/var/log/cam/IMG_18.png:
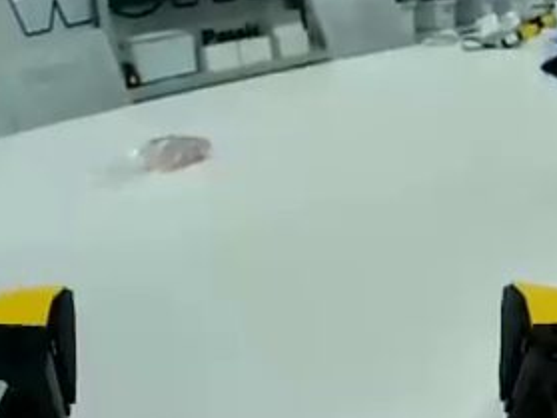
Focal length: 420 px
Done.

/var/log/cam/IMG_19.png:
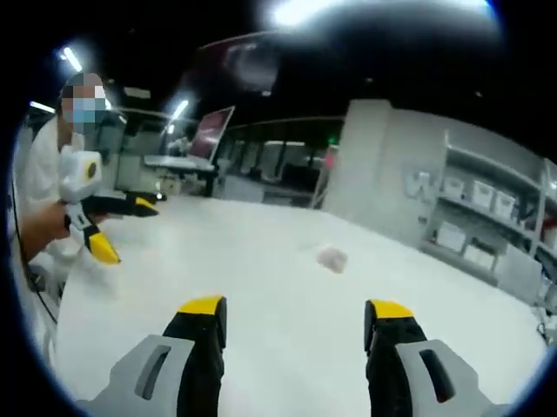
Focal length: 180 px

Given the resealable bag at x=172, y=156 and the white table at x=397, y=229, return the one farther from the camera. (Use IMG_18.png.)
The resealable bag
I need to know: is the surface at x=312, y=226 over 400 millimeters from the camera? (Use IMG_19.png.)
Yes
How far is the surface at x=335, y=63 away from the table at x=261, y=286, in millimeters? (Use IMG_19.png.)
3298 millimeters
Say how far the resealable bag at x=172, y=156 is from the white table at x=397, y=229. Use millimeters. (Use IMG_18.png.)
295 millimeters
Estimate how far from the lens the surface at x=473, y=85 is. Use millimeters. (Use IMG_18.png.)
602 millimeters
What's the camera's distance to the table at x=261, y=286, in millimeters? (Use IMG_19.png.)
254 millimeters
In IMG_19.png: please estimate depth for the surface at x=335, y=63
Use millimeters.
2160 millimeters
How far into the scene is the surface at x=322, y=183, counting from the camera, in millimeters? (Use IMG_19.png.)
3129 millimeters
